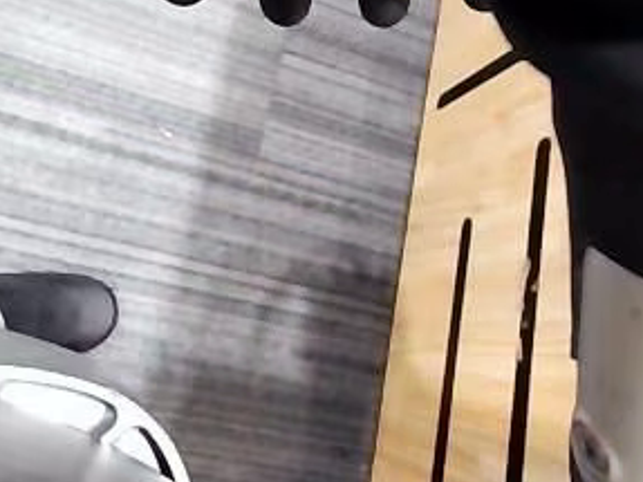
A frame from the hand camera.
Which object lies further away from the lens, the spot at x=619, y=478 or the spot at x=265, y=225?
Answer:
spot at x=265, y=225
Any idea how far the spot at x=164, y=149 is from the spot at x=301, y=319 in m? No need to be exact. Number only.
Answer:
0.20
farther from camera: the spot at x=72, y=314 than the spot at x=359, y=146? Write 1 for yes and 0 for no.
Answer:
0
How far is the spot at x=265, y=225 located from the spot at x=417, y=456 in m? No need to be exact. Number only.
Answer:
0.25
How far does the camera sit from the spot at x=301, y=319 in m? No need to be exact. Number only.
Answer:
0.66
